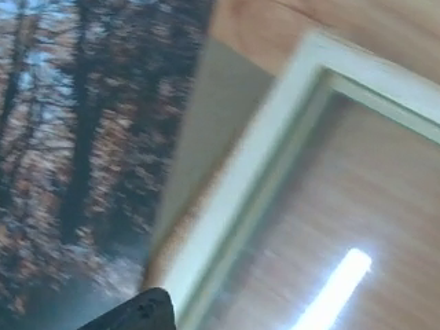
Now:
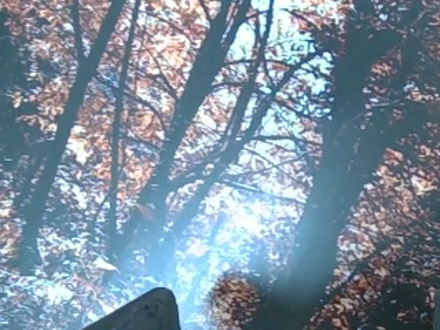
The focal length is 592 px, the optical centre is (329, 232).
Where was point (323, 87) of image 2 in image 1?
[71, 91]
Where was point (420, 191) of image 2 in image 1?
[124, 125]
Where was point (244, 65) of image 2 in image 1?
[29, 91]
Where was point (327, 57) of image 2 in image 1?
[69, 77]
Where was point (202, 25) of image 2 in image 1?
[4, 78]
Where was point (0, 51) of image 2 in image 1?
out of view
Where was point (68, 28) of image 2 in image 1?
out of view
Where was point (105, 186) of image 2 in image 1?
out of view
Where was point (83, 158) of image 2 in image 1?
out of view
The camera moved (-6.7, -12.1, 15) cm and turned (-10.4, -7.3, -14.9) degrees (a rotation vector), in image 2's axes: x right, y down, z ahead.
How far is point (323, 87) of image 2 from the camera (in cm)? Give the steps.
Match in image 1: (71, 91)
Lens distortion: small
With the camera's turn undone = (71, 91) rotated by (10.4, 7.3, 14.9) degrees = (200, -74)
Disparity in y = -74 - 87 = -161 px
Pixels from centre = -74 - 232 = -306 px
Depth = (focal length × move down - pixels from centre × move ahead) / disparity = (592 × (-12.1) - (-306) × 15) / (-161) = (-7163.2 - (-4590)) / (-161) = -2573.2 / (-161) = 16.0 cm
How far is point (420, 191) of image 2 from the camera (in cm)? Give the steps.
Match in image 1: (124, 125)
Lens distortion: small
With the camera's turn undone = (124, 125) rotated by (10.4, 7.3, 14.9) degrees = (244, -26)
Disparity in y = -26 - 191 = -217 px
Pixels from centre = -26 - 232 = -258 px
Depth = (focal length × move down - pixels from centre × move ahead) / disparity = (592 × (-12.1) - (-258) × 15) / (-217) = (-7163.2 - (-3870)) / (-217) = -3293.2 / (-217) = 15.2 cm
